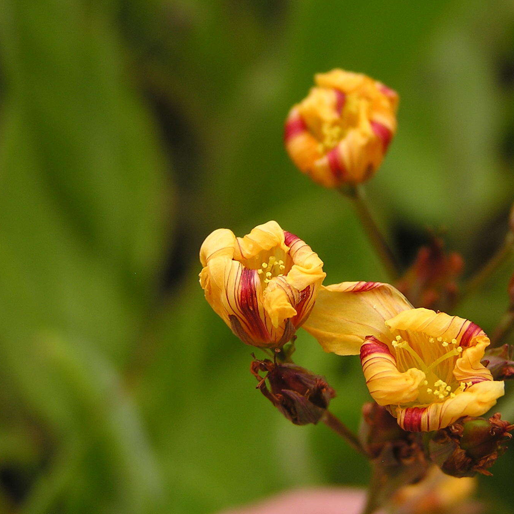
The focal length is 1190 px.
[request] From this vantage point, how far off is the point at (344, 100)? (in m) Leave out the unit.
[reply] 0.174
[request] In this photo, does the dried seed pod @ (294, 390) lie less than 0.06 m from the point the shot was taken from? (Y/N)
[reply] N
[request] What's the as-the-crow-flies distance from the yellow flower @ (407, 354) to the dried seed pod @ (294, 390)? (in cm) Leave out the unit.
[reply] 1.4
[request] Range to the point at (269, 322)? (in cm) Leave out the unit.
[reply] 13.3
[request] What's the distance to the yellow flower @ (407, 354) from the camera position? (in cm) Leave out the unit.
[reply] 13.9
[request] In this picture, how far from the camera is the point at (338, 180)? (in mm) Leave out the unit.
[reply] 167
